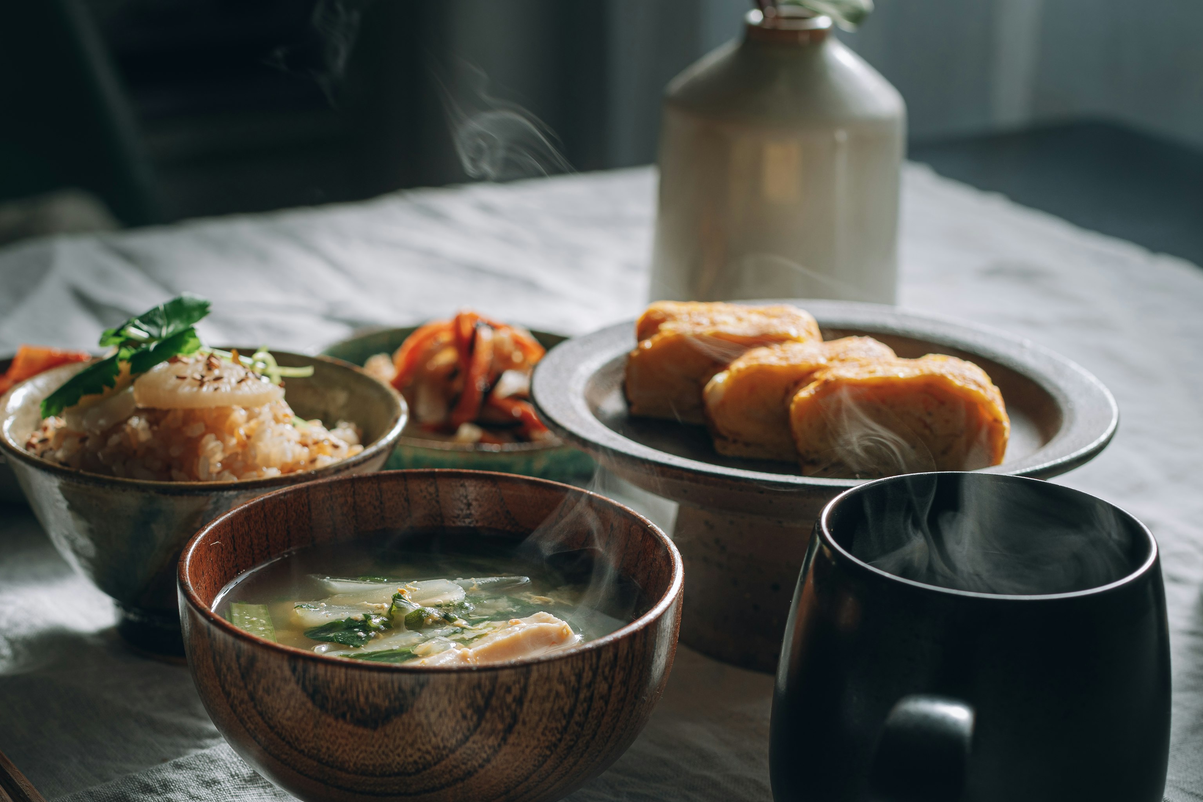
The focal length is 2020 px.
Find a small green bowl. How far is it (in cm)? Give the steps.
Position in the image: (468, 454)
Endpoints: (324, 351), (583, 484)
Span in pixels = √((583 - 324)² + (484 - 351)²) = 291 px
Physical span ≈ 9.7 cm
Distance = focal length × physical span / span in pixels = 2020 × 9.7 / 291 = 67.3 cm
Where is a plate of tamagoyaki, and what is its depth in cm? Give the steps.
Position in the image: (810, 394)
Endpoints: (629, 355), (1009, 436)
Span in pixels = √((1009 - 629)² + (436 - 355)²) = 389 px
Physical span ≈ 11.8 cm
Distance = focal length × physical span / span in pixels = 2020 × 11.8 / 389 = 61.3 cm
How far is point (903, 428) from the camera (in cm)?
59.0
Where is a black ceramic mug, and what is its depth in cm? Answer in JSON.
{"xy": [973, 698], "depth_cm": 44.6}
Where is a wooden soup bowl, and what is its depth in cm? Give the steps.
Position in the image: (414, 718)
Endpoints: (192, 668), (667, 677)
Span in pixels = √((667 - 192)² + (677 - 668)²) = 475 px
Physical span ≈ 11.1 cm
Distance = focal length × physical span / span in pixels = 2020 × 11.1 / 475 = 47.2 cm
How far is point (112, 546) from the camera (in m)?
0.590
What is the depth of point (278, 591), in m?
0.532
